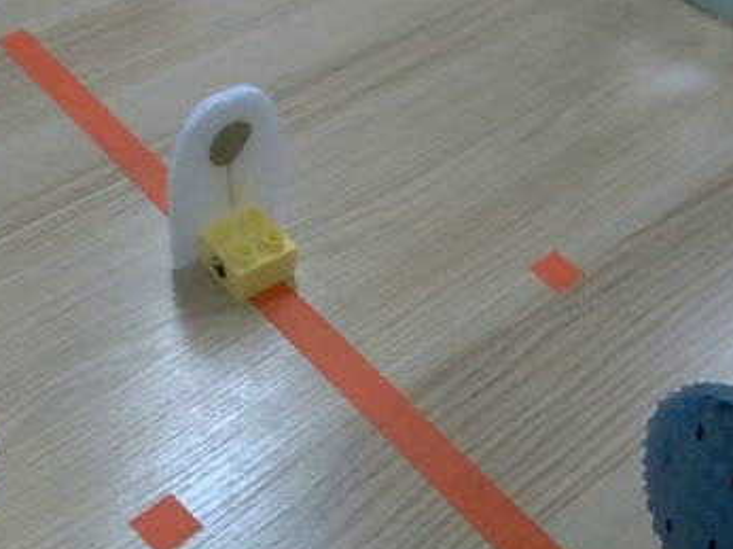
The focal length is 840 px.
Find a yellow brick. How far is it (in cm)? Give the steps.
Location: (251, 253)
Edges: (212, 272), (285, 232)
Apparent size = sqrt((285 - 212)**2 + (272 - 232)**2) = 83 px
True size ~ 3.7 cm
Depth = focal length * true size / apparent size = 840 * 3.7 / 83 = 37.4 cm
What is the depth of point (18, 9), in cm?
51.6
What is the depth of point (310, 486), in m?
0.324
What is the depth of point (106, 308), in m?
0.377
